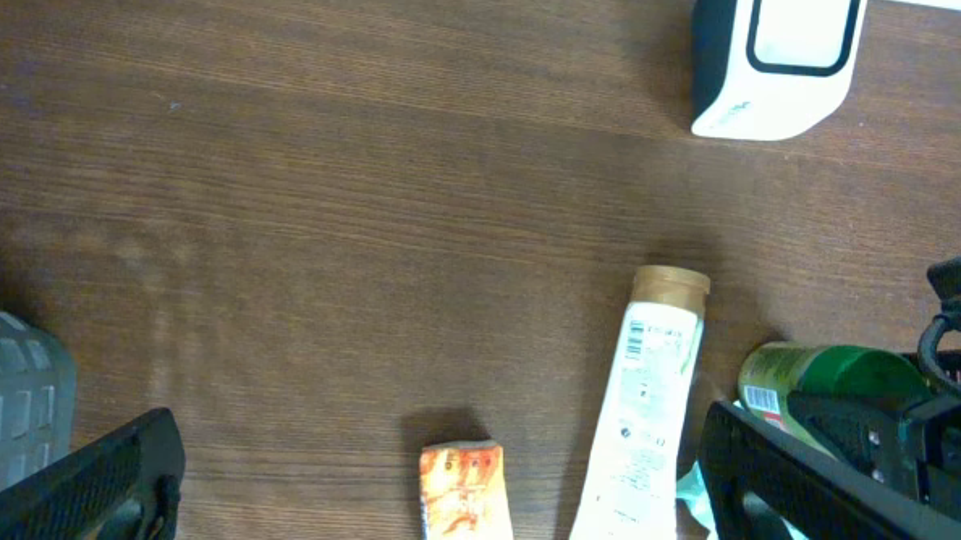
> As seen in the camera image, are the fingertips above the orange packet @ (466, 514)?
Yes.
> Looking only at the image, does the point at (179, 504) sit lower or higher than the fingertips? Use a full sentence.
In the image, the point at (179, 504) appears lower than the fingertips.
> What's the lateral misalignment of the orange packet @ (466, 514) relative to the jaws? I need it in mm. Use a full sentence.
The lateral shift required before the jaws line up with the orange packet @ (466, 514) is 14 millimeters right.
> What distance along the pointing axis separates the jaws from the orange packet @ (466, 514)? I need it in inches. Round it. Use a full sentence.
Depth-wise, along the approach, the orange packet @ (466, 514) lies in front of the fingers by 6 inches.
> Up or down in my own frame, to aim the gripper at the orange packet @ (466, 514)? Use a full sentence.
To aim directly at the orange packet @ (466, 514), the end effector must shift, in its own frame, down.
